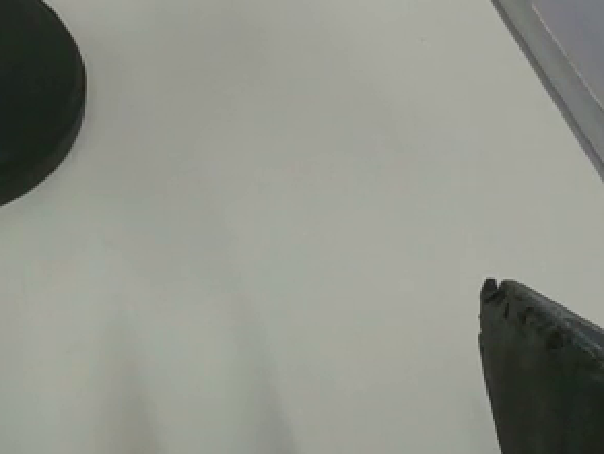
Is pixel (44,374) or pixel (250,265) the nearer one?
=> Pixel (44,374).
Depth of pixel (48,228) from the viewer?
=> ~27.2 cm.
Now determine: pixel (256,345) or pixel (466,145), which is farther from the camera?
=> Pixel (466,145).
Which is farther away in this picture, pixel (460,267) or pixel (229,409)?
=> Pixel (460,267).
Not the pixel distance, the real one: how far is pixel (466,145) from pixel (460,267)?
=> ~6.0 cm.
